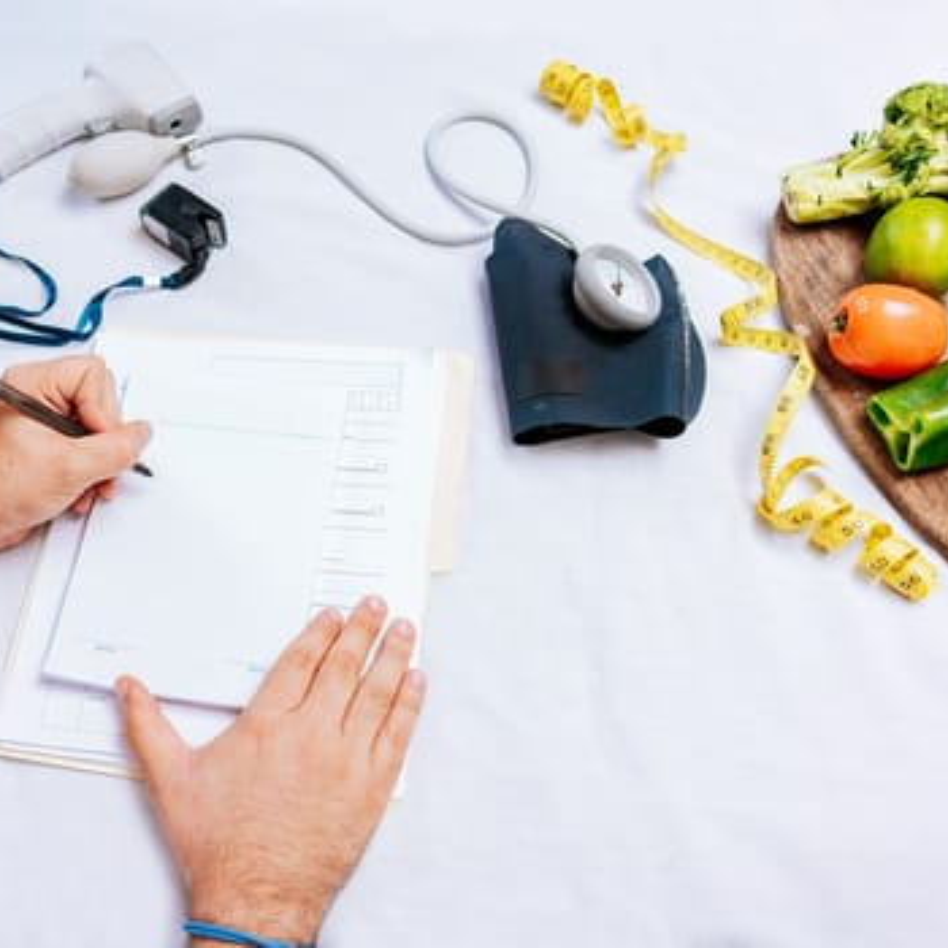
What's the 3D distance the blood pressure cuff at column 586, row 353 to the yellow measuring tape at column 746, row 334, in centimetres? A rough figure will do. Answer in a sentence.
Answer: The distance is about 9 centimeters.
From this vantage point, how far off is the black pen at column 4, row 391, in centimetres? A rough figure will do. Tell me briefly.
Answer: Estimated at 98 centimeters.
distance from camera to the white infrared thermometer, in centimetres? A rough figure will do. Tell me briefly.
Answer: Somewhere near 113 centimeters.
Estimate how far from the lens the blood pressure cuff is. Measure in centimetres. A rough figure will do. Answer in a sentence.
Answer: It's roughly 100 centimeters from the lens.
